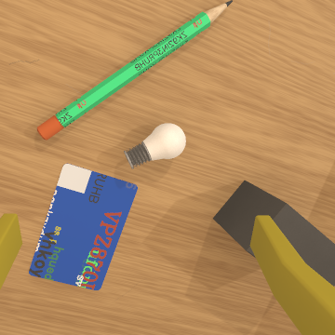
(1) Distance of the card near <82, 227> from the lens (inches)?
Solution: Estimated at 9.1 in.
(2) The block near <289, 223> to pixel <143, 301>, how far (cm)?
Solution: Straight line: 12.4 cm.
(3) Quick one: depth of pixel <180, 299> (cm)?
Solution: That's 26.5 cm.
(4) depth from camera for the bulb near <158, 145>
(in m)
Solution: It's about 0.211 m away.
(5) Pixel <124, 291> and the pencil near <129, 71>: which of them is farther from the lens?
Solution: Pixel <124, 291> is deeper.
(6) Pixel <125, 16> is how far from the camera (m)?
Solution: Estimated at 0.208 m.
